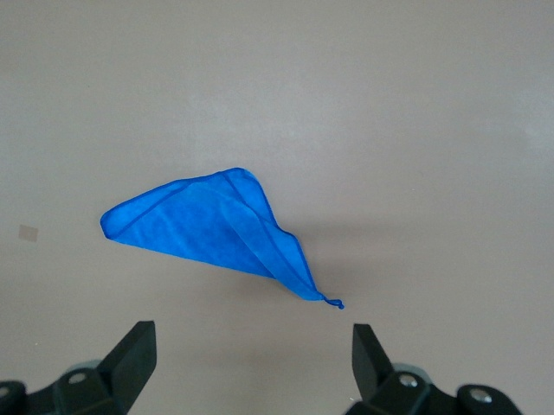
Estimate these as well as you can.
Tell me how far into the scene the surface at (443, 378) sits, measured from the camera.
1: 163.7 cm 2: 58.9 cm 3: 98.2 cm
2
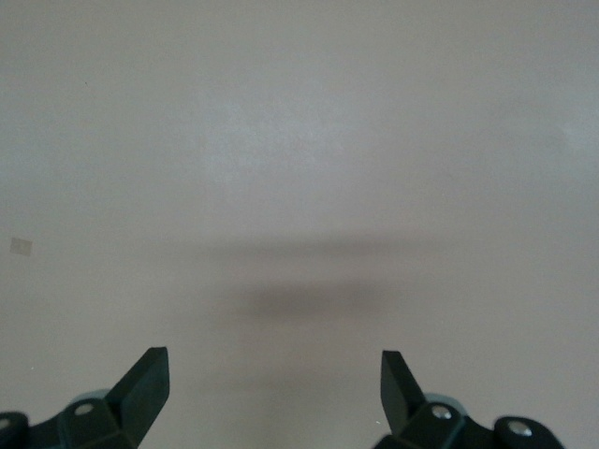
Tell me how far into the scene the surface at (138, 79) sits, measured from the camera.
1: 51.7 cm 2: 158.6 cm 3: 90.5 cm 4: 277.8 cm
1
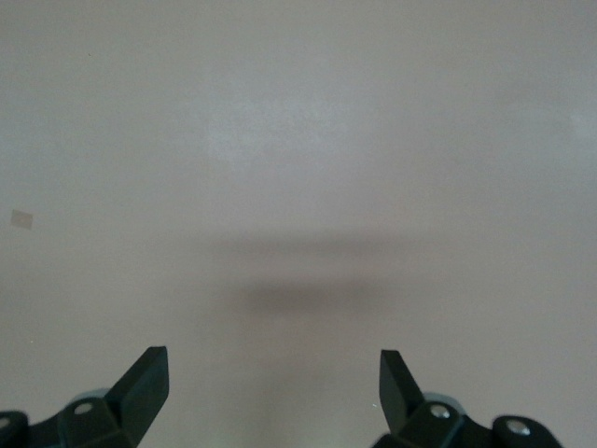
Tell me how far into the scene the surface at (321, 182) sits, measured from the camera.
1: 76.7 cm 2: 54.0 cm
2
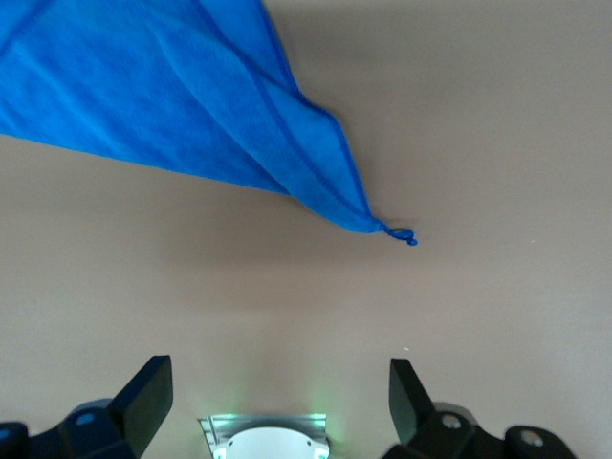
Tell me how far into the scene the surface at (356, 418) sits, measured from the camera.
1: 219.4 cm 2: 56.1 cm 3: 111.0 cm
2
